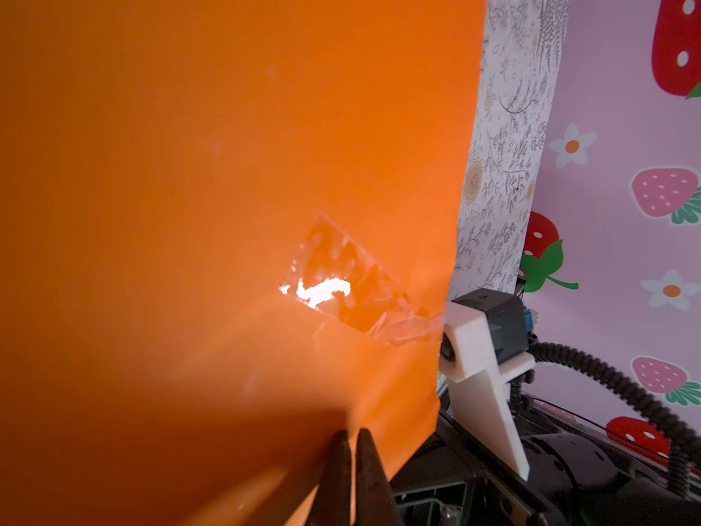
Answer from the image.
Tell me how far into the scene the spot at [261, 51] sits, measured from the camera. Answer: 4.7 cm
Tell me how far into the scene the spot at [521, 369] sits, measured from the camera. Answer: 14.7 cm
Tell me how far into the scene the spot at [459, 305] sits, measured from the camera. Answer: 15.0 cm
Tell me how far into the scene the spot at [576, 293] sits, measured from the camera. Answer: 54.0 cm
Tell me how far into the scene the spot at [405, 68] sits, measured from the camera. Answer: 6.2 cm
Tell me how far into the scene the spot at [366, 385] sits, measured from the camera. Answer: 8.7 cm
